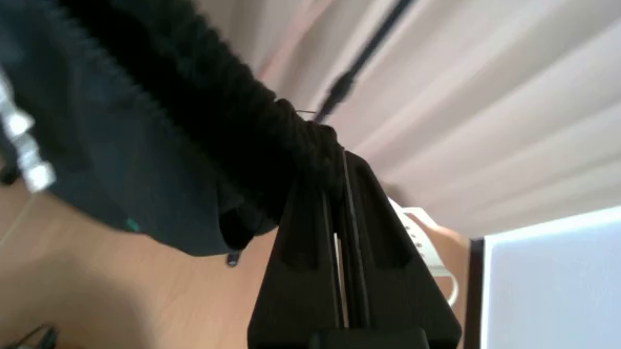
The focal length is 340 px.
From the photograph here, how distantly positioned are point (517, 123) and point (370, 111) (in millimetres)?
376

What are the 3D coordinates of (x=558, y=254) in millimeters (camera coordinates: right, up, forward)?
(873, -281, 1204)

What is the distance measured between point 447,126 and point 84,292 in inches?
46.30

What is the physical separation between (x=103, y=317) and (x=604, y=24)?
1.396m

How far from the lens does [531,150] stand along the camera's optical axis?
941 millimetres

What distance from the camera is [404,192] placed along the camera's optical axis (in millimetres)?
1368

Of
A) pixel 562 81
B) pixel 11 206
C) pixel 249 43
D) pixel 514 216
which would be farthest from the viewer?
pixel 514 216

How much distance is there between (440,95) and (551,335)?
895 mm

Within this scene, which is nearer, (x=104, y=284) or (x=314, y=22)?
(x=314, y=22)

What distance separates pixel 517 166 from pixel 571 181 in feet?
0.549

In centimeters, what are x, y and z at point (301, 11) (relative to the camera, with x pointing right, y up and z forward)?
(-2.1, 37.7, 78.8)

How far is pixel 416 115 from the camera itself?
0.958 meters

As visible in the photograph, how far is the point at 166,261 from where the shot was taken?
1.129 m

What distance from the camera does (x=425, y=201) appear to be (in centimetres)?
138.7

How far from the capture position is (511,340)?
1.230 metres

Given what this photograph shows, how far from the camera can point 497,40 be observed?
0.687 meters

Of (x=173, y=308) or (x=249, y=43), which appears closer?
(x=249, y=43)

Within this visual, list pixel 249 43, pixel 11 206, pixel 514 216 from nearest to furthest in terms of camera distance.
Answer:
pixel 249 43
pixel 11 206
pixel 514 216

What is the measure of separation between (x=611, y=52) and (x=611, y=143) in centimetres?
30.3

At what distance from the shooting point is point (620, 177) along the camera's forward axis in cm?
95.1

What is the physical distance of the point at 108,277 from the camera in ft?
3.464

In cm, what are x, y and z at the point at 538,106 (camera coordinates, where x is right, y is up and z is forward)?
(53.1, 15.9, 79.9)

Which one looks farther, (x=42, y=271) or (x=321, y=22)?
(x=42, y=271)
